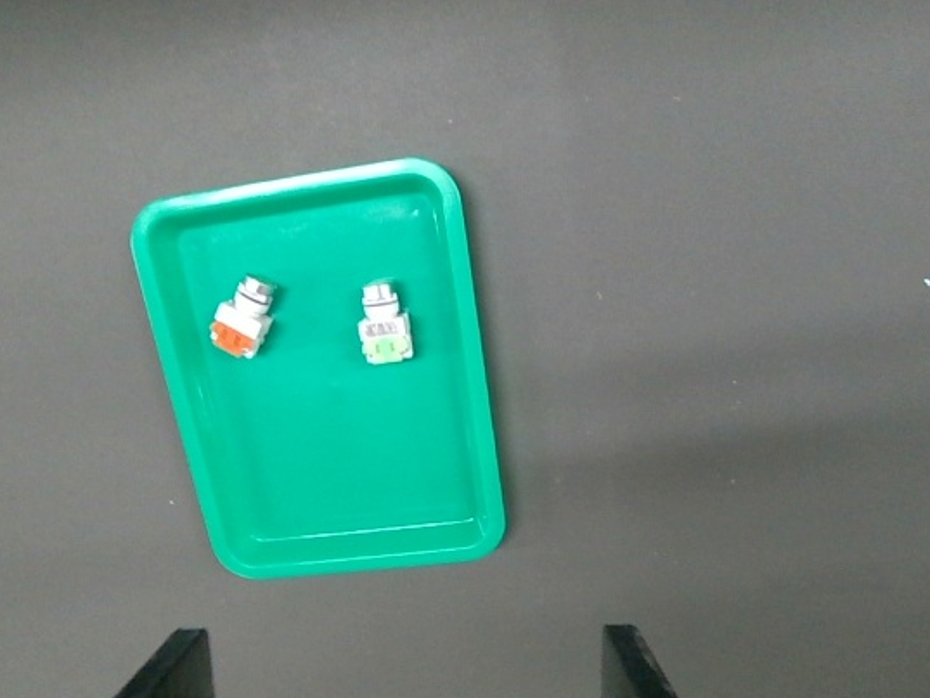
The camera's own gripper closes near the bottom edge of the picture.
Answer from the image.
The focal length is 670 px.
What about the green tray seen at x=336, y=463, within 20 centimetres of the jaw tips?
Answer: No.
